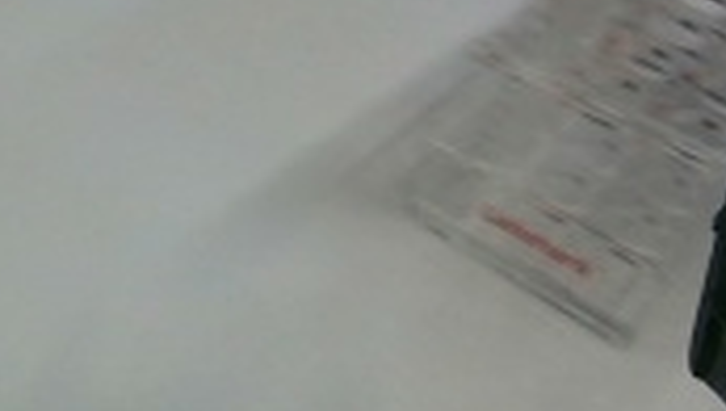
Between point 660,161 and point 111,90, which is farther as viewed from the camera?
point 111,90

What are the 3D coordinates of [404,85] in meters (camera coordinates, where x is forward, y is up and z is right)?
(0.378, 0.049, 0.015)

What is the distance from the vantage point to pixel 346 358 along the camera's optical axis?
0.275 m

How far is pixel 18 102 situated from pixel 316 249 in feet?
0.408

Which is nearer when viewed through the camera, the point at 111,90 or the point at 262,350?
the point at 262,350

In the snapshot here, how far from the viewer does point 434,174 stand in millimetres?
331

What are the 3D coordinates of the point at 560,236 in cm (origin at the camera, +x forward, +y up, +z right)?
(29.6, -0.9, 5.8)

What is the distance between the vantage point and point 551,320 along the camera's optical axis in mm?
305

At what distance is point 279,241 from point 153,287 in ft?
0.153

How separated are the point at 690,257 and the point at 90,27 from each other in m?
0.241

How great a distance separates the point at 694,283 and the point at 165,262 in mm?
176

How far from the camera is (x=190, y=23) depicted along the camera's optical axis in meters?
0.379

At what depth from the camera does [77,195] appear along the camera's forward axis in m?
0.297

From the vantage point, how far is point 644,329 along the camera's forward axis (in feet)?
1.018

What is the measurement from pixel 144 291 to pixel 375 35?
17.4 centimetres

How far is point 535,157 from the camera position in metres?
0.289

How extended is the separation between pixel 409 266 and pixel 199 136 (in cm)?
8.9

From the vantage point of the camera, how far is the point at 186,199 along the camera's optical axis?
0.306 m

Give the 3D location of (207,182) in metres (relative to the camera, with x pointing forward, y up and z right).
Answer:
(0.314, 0.008, -0.055)

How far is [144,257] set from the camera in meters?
0.285
